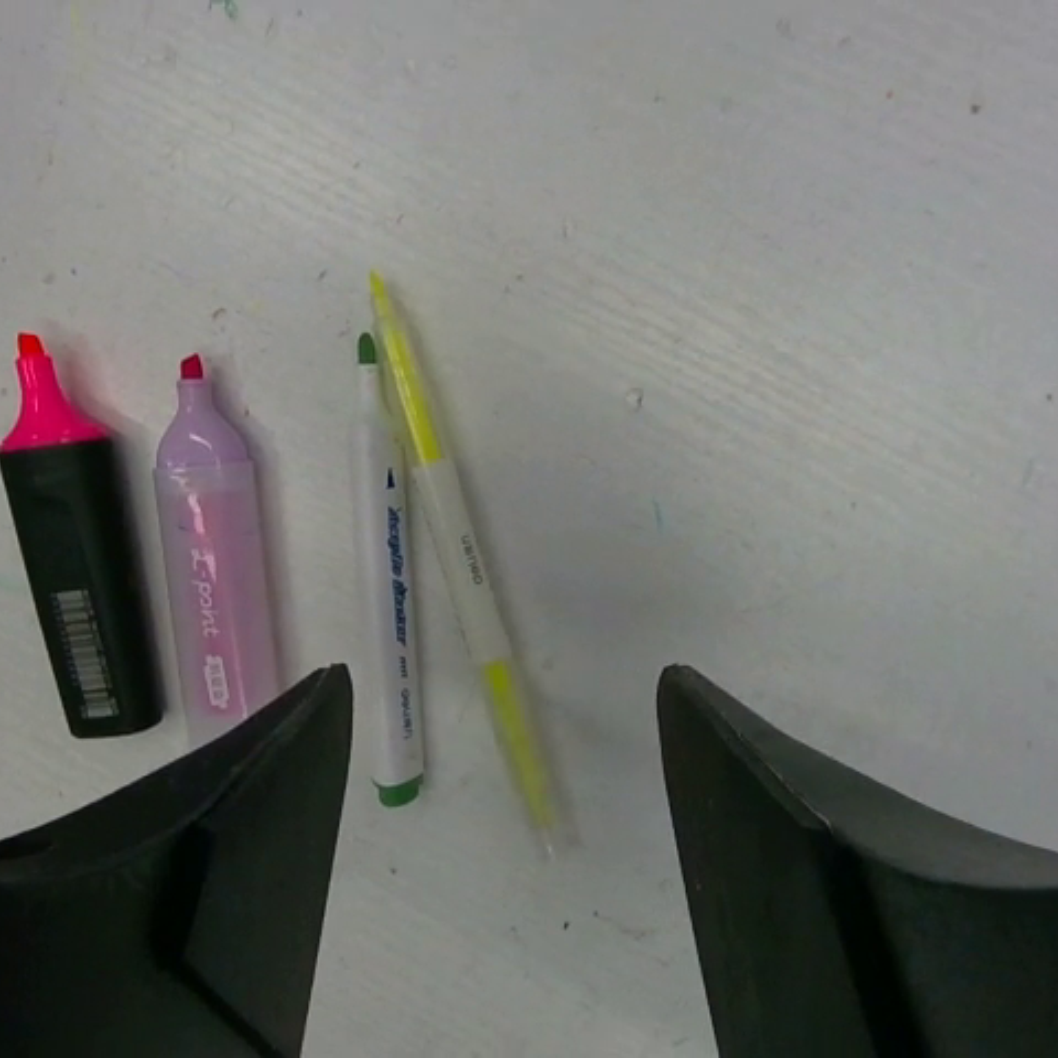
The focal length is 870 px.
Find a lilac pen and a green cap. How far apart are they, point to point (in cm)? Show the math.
Lilac pen: at (208, 486), depth: about 19.9 cm
Green cap: at (397, 794), depth: about 20.9 cm
Offset in the image plane: about 8.5 cm
Depth offset = 20.9 - 19.9 = 1.0 cm
Total distance = sqrt(offset in the image plane^2 + depth offset^2) = sqrt(8.5^2 + 1.0^2) = 8.6 cm
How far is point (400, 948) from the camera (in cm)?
22.5
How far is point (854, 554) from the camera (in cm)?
19.7
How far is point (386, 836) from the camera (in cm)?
22.1
